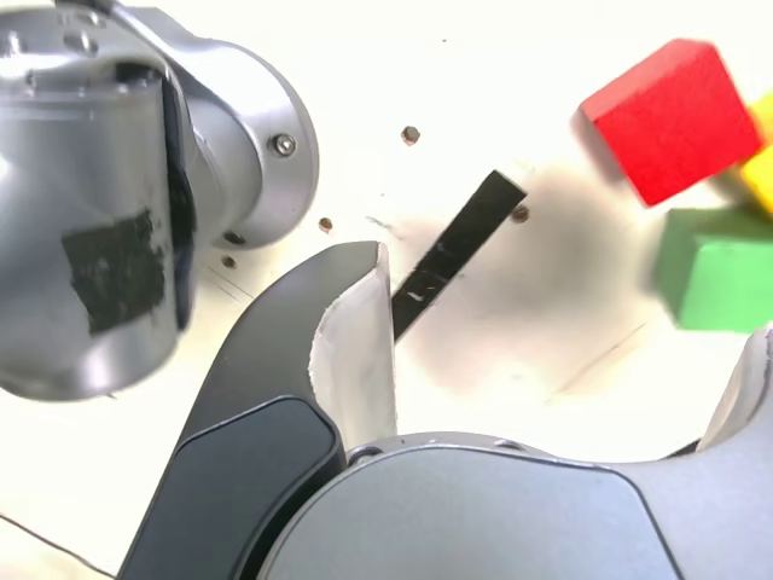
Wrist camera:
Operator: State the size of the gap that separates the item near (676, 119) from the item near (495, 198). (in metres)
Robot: 0.043
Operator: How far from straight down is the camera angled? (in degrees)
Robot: 33
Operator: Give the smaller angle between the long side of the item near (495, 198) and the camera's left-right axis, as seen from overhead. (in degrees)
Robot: 57
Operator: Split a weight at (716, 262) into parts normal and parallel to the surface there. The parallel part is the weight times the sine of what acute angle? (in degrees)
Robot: 7
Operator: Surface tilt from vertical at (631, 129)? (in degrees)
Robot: 87
